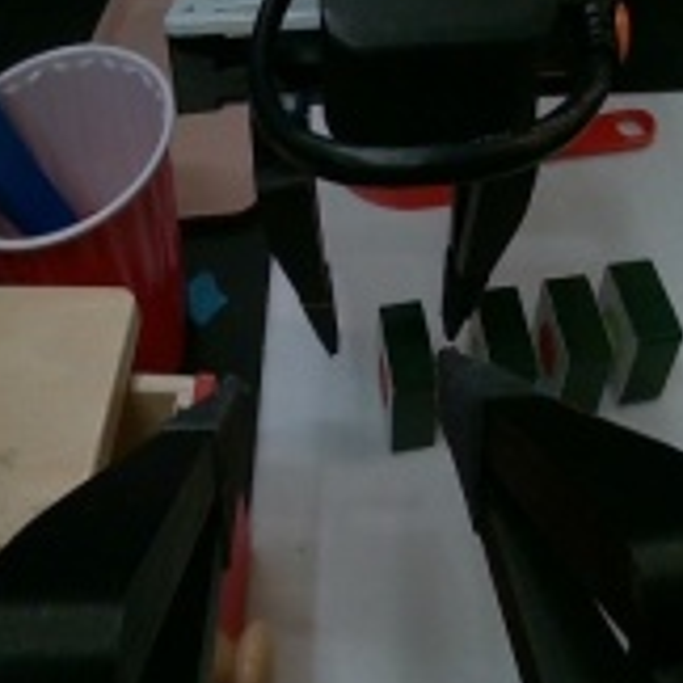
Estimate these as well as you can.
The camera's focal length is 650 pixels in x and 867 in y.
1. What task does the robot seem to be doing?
It seems to be handling or arranging green blocks on a white surface.
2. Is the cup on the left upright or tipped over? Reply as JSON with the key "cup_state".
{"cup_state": "upright"}
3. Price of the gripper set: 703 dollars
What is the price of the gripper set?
703 dollars
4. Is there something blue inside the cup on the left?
Yes, there is a blue object in the cup.
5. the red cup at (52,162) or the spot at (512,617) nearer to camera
It's the spot at (512,617).
